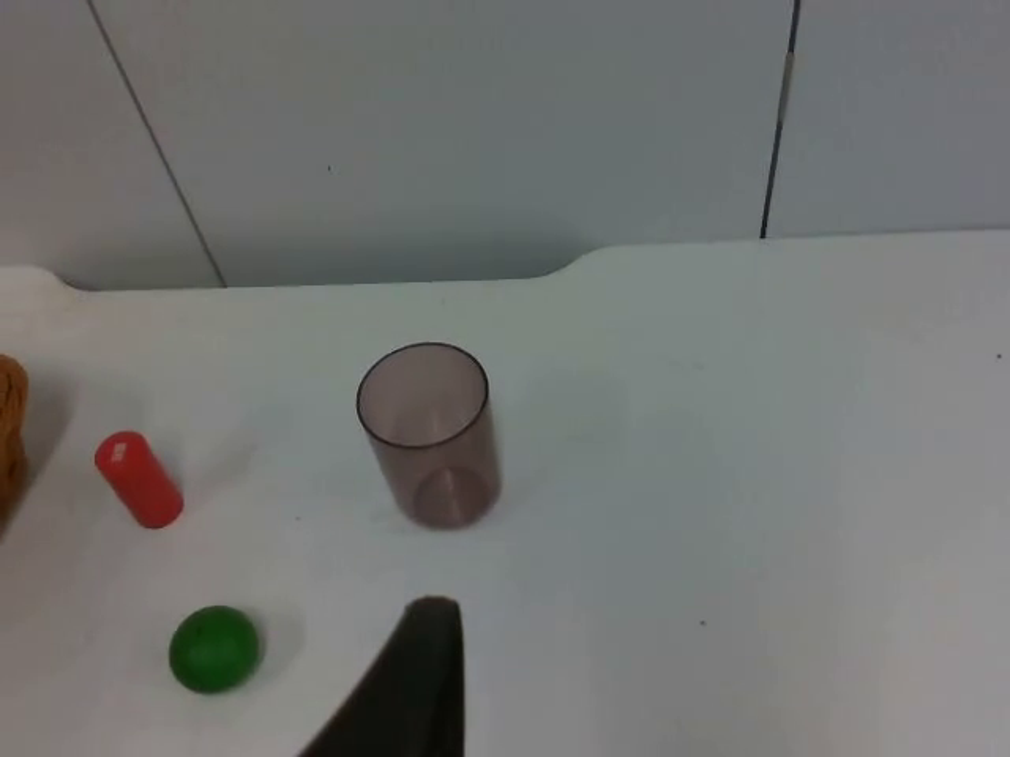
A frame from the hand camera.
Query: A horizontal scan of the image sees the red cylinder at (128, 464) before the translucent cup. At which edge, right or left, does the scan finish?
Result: right
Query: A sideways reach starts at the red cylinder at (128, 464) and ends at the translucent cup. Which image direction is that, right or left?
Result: right
